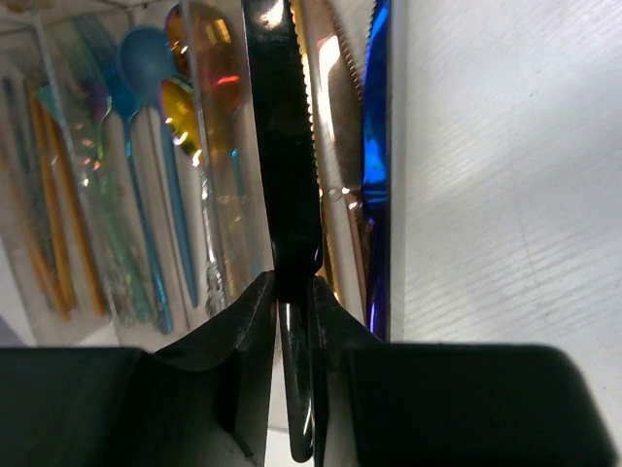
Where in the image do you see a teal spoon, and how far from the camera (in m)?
(146, 58), 0.202 m

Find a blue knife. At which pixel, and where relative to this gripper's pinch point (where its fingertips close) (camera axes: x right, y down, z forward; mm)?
(377, 146), offset (41, -64, 42)

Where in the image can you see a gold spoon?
(180, 107)

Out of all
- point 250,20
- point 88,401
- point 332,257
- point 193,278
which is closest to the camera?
point 88,401

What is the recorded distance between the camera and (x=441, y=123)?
0.596 ft

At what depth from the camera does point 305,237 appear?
136mm

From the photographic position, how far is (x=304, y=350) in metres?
0.15

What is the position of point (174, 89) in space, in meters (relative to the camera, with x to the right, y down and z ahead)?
(-0.069, -0.079, 0.197)

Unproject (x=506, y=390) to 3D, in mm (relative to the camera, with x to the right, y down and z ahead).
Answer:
(17, 13, 31)

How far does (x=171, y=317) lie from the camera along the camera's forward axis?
28.4cm

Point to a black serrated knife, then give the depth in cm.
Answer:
[282,146], 12.6 cm

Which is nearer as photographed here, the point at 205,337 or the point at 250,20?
the point at 205,337

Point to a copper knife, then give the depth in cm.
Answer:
(335, 146), 20.0 cm

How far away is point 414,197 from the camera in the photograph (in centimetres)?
19.8

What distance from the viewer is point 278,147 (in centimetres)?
12.7

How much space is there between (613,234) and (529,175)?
0.05 meters

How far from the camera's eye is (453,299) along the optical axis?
208 mm

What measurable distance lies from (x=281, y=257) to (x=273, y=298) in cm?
1.6

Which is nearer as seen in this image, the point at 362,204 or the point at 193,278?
the point at 362,204

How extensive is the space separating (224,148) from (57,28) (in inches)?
5.18

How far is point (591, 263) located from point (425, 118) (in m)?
0.10

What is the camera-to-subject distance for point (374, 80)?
0.594 feet
